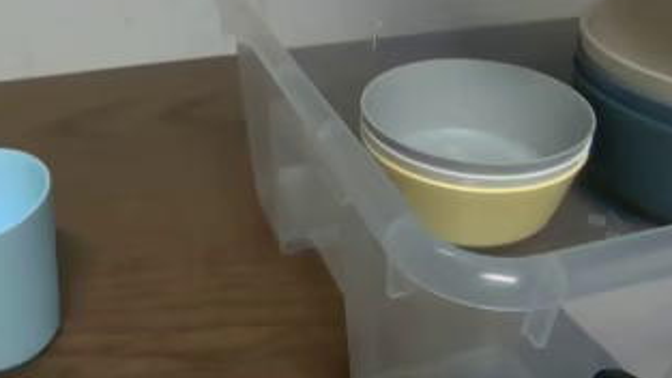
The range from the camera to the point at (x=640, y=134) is 0.374m.
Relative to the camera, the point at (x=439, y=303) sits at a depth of 0.187m.
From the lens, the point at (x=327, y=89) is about 0.422m away.
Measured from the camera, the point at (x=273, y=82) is 0.271m away.
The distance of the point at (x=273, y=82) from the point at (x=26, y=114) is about 0.326m.
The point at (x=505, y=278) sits 0.175m from the camera.
